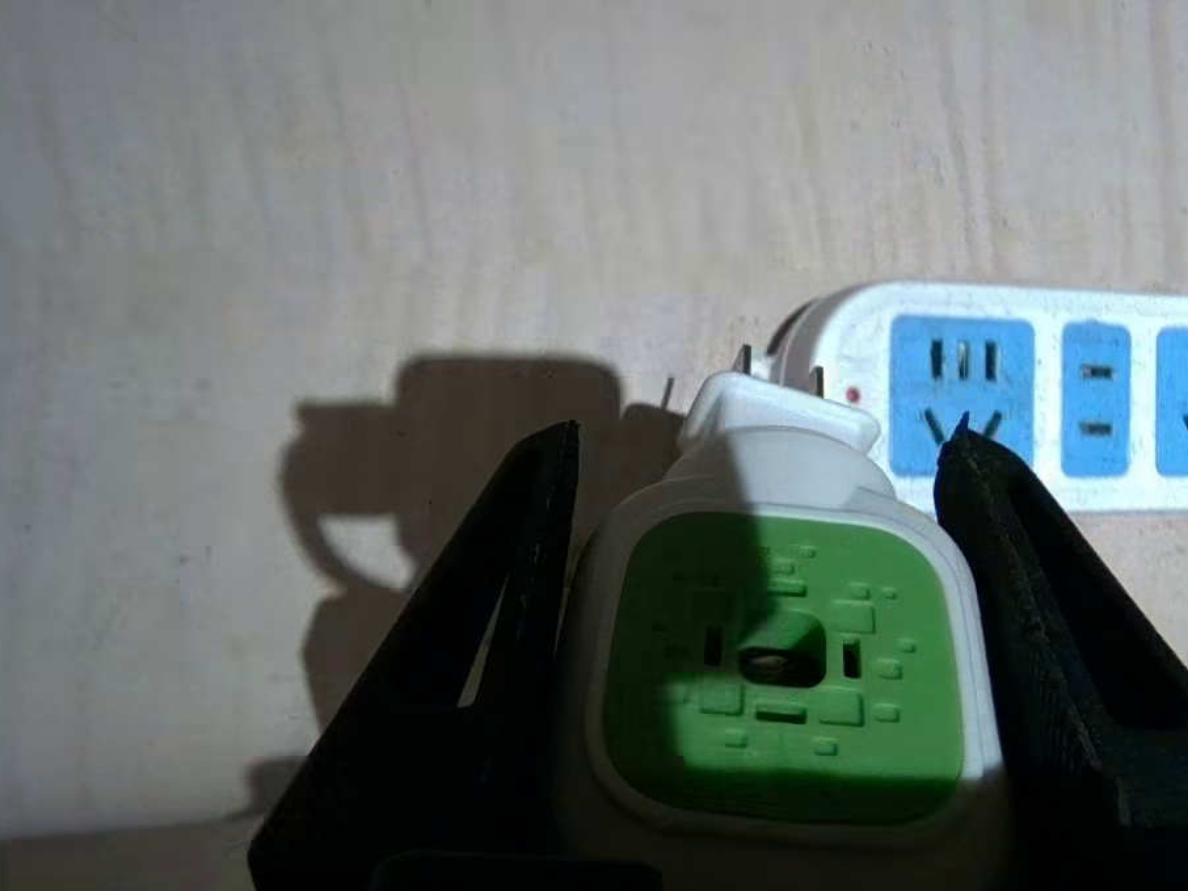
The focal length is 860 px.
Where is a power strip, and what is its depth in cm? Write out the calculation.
Position in the image: (1175, 402)
Endpoints: (1105, 293), (1105, 509)
Size in pixels = 509 - 293 = 216 px
Real size ≈ 5.2 cm
Distance = focal length × real size / size in pixels = 860 × 5.2 / 216 = 20.7 cm
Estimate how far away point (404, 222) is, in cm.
20.3
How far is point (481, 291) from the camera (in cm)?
20.6
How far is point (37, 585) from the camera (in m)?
0.19
